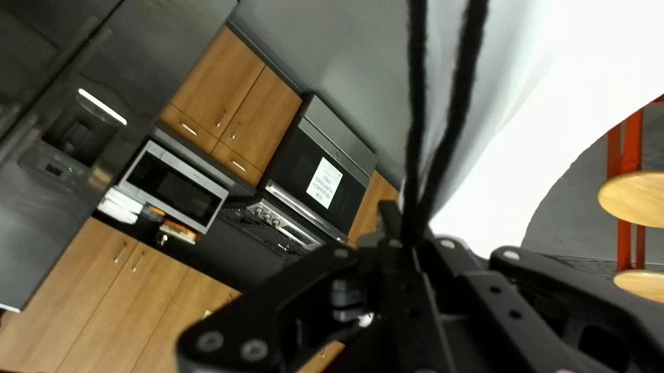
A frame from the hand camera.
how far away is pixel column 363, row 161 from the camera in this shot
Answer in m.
3.15 m

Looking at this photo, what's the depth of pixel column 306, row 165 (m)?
2.73 m

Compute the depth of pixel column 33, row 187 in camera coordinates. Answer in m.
1.55 m

